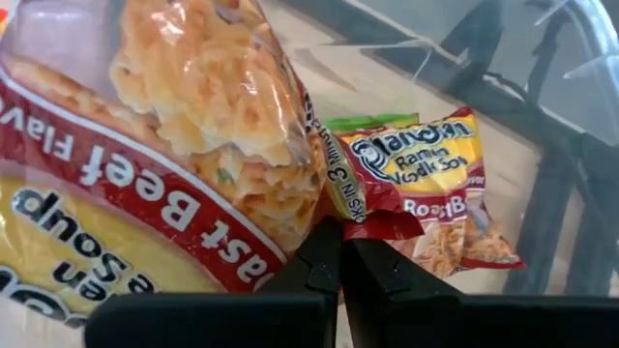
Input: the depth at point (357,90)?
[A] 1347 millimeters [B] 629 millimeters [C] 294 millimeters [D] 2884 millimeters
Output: [C] 294 millimeters
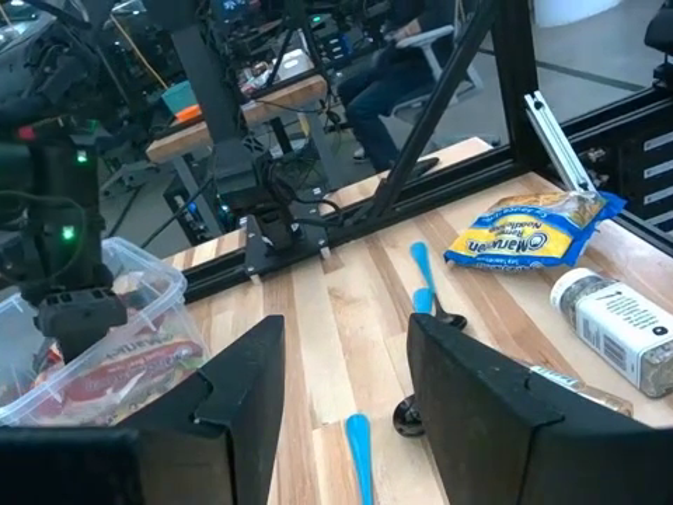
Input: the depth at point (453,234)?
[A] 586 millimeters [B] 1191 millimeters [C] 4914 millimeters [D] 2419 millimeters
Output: [A] 586 millimeters
